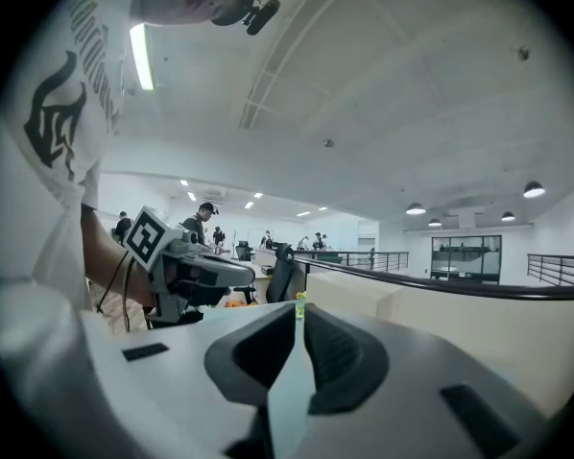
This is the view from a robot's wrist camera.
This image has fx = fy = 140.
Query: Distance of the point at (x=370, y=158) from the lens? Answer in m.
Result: 2.99 m
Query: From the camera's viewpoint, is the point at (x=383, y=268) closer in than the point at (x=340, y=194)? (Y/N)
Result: N
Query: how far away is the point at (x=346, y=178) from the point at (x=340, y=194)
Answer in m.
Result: 0.48 m
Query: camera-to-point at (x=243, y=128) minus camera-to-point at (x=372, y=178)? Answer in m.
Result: -1.26 m
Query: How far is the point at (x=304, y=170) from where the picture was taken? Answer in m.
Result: 3.10 m
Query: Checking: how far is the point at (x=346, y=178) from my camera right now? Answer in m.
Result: 3.53 m
